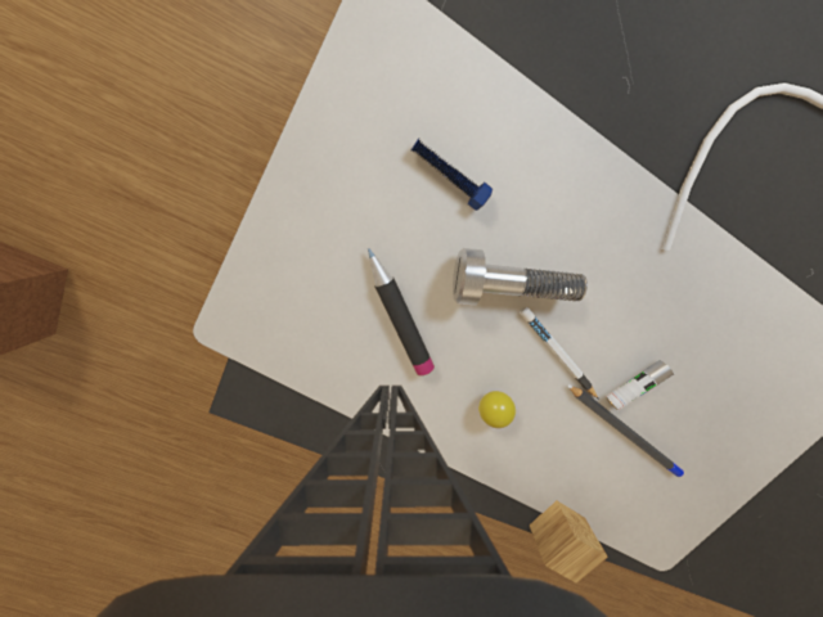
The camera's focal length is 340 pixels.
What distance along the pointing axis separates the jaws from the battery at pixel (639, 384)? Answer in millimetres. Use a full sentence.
Looking down the gripper's axis, the fingertips are behind the battery at pixel (639, 384) by 103 mm.

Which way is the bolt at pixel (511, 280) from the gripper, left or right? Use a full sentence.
In the photo, the bolt at pixel (511, 280) is found to the right of the gripper.

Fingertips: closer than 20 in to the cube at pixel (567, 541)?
yep

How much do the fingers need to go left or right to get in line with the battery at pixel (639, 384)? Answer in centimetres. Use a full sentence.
To line the gripper up with the battery at pixel (639, 384), it needs to move 18.8 cm right.

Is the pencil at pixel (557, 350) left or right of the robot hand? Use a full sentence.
Measured against the claw, the pencil at pixel (557, 350) lies right.

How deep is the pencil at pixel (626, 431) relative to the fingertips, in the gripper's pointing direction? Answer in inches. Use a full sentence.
The approach depth from the fingertips to the pencil at pixel (626, 431) is about 4.2 in.

